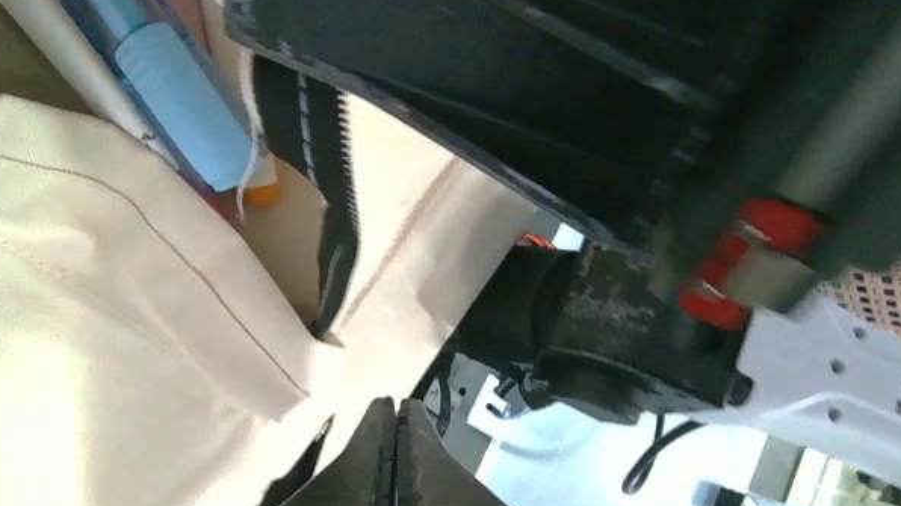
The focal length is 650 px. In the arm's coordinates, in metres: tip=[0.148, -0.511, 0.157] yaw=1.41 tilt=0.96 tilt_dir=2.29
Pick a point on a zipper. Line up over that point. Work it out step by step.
Zipper: pixel (300, 103)
Spot straight below the gripper: (228, 353)
Offset right in the image ≈ -0.024 m (measured in the arm's xy plane; from this camera angle, the point appears right of the landing spot)
Offset up in the image ≈ 0.065 m
Image right, in the arm's axes = (cos(yaw), sin(yaw)) = (cos(1.41), sin(1.41)) = (0.160, 0.987)
Image up, in the arm's axes = (-sin(yaw), cos(yaw)) = (-0.987, 0.160)
Move = offset right × image right + offset up × image up = -0.024 × (0.160, 0.987) + 0.065 × (-0.987, 0.160) = (-0.068, -0.013) m
Goal = tip + move = (0.148, -0.511) + (-0.068, -0.013) = (0.080, -0.524) m
Distance to move = √((-0.068)² + (-0.013)²) = 0.069 m
Already lined up (within 0.02 m)? 0.069 ≥ 0.02, so no
